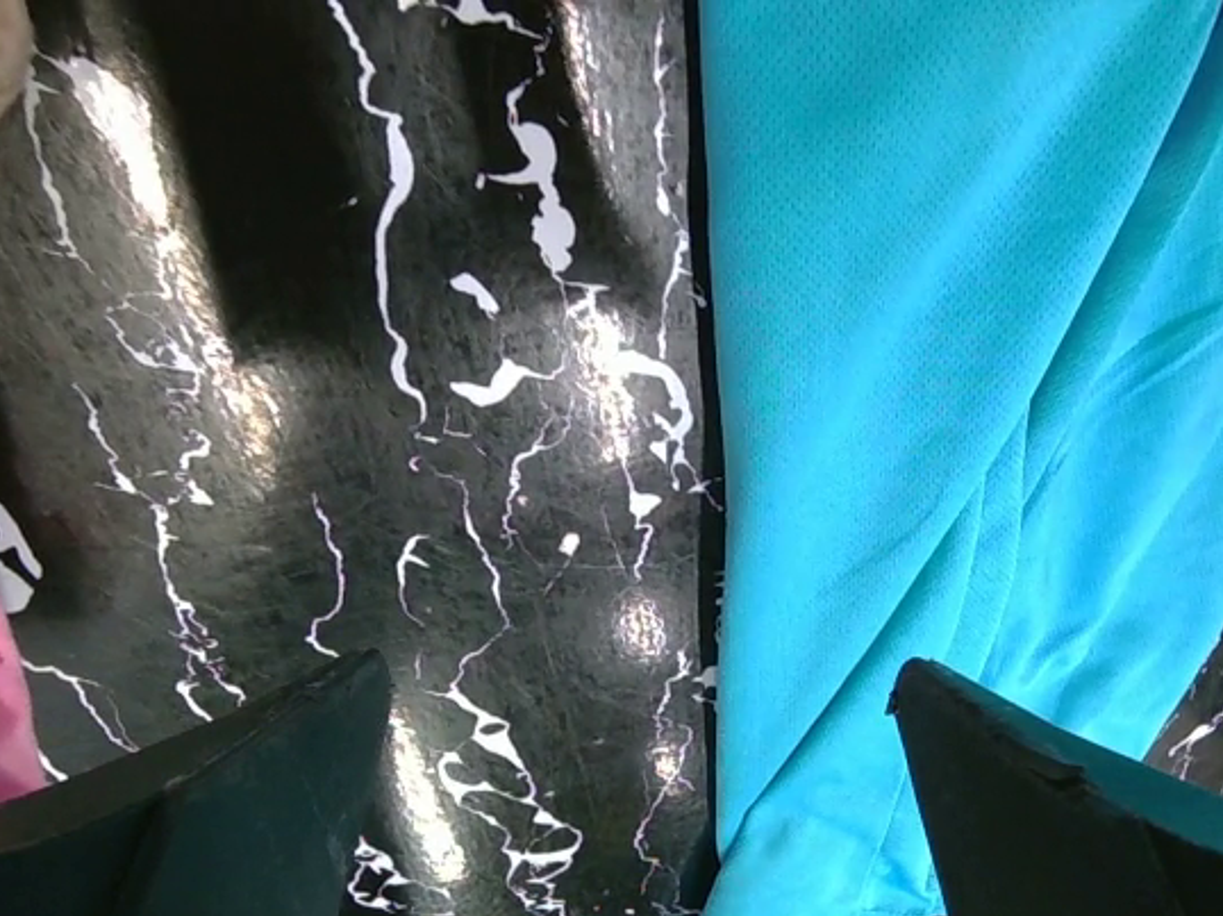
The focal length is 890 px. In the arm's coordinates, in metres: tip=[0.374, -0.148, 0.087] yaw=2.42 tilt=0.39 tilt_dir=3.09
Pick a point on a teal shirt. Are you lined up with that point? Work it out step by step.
Teal shirt: at (1049, 271)
Going straight down, the gripper lands at: (550, 455)
Offset right in the image: about 0.101 m
Offset up in the image: about 0.044 m
Image right, in the arm's axes = (cos(yaw), sin(yaw)) = (cos(2.42), sin(2.42)) = (-0.751, 0.661)
Image up, in the arm's axes = (-sin(yaw), cos(yaw)) = (-0.661, -0.751)
Move = offset right * image right + offset up * image up = 0.101 * (-0.751, 0.661) + 0.044 * (-0.661, -0.751) = (-0.105, 0.034) m
New position = tip + move = (0.374, -0.148) + (-0.105, 0.034) = (0.269, -0.114) m
Distance to move = sqrt((-0.105)^2 + 0.034^2) = 0.110 m
Lined up (within 0.02 m)? 0.110 >= 0.02, so no
